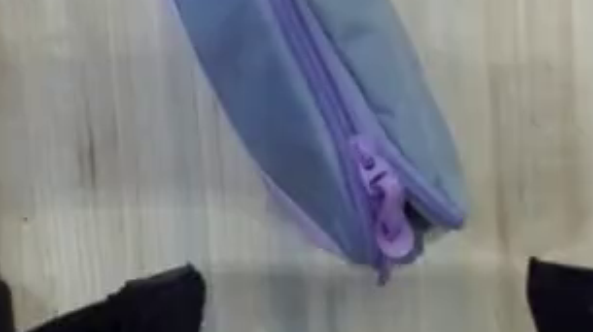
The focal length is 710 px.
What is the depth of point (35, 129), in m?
0.345
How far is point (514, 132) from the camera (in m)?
0.362
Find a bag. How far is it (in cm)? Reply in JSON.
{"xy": [300, 39], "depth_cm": 25.6}
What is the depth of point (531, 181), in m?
0.364
